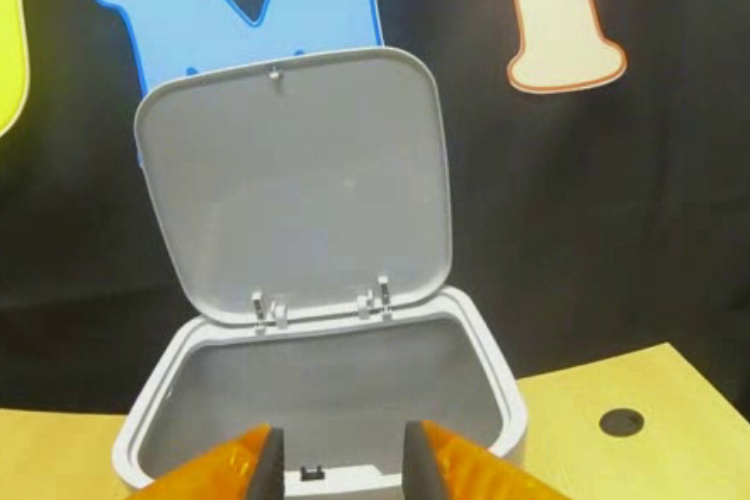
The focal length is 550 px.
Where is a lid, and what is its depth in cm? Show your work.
Pixel: (291, 148)
Endpoints: (155, 212), (445, 165)
Apparent span = sqrt((445 - 155)^2 + (212 - 165)^2) = 294 px
True span ≈ 19.4 cm
Depth = focal length * true span / apparent span = 550 * 19.4 / 294 = 36.3 cm
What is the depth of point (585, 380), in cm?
65.8
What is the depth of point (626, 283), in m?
0.686
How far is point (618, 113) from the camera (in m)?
0.624
